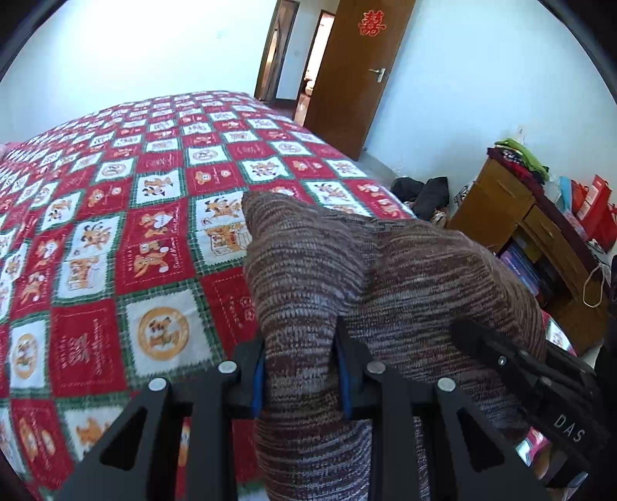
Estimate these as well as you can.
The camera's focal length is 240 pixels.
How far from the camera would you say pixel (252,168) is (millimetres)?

Roughly 405mm.

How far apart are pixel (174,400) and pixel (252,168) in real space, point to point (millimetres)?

I'd say 411mm.

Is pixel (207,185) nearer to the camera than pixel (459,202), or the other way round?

Pixel (207,185) is the nearer one.

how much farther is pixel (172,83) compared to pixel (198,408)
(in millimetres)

Around 1293mm, I think.

